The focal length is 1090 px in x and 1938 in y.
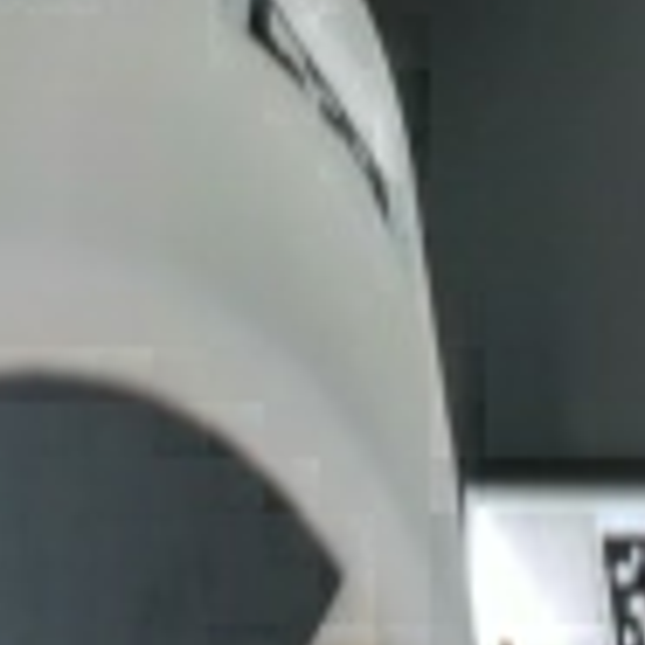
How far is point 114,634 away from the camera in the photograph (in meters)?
0.28

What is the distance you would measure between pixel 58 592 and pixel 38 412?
2.6 cm

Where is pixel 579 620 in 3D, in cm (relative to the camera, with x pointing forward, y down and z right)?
(27.9, 4.3, 6.5)

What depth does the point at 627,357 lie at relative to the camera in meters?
0.29

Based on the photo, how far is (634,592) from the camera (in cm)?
28.0

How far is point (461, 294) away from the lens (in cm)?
28.6

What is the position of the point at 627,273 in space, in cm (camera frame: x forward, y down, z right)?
(29.1, -0.7, 8.2)

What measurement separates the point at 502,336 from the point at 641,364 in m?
0.04

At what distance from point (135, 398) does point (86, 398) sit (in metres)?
0.01

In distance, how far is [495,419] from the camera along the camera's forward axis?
0.29m

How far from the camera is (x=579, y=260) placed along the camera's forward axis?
29.0 centimetres

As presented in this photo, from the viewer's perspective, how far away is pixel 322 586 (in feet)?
0.94

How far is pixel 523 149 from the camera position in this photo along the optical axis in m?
0.29

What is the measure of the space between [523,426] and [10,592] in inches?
5.18

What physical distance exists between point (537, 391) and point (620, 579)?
34 millimetres

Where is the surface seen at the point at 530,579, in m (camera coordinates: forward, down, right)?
(0.281, 0.037, 0.053)

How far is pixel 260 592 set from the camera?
0.28m
